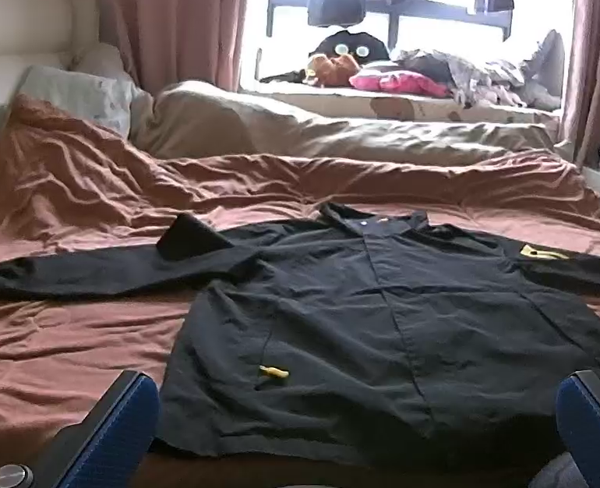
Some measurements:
* **depth at the spot at x=142, y=480 (inches):** 14
* **depth at the spot at x=480, y=98 (inches):** 77
* **depth at the spot at x=199, y=195 (inches):** 43
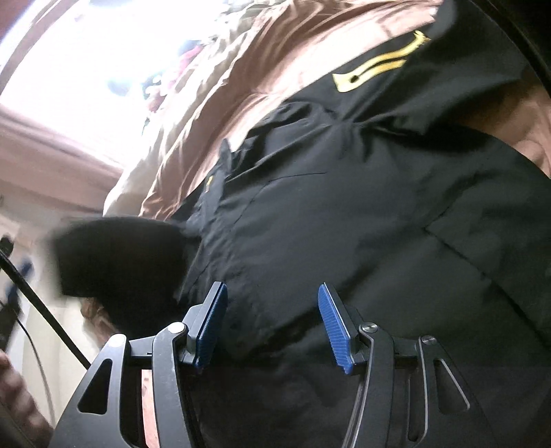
* **depth at the spot at x=136, y=370 (inches):** 2
* **depth at the spot at x=210, y=302 (inches):** 4
* **depth at the spot at x=338, y=337 (inches):** 3
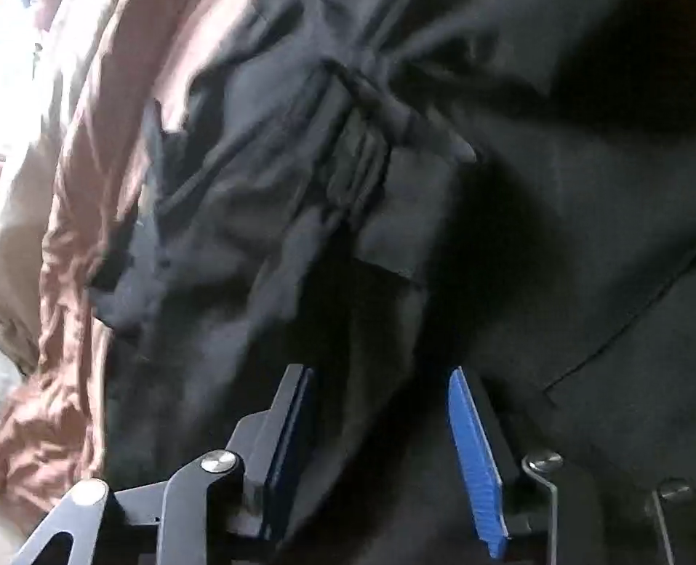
* **depth at the spot at x=649, y=311 (inches):** 4
* **depth at the spot at x=614, y=214 (inches):** 4
* **depth at the spot at x=241, y=493 (inches):** 3
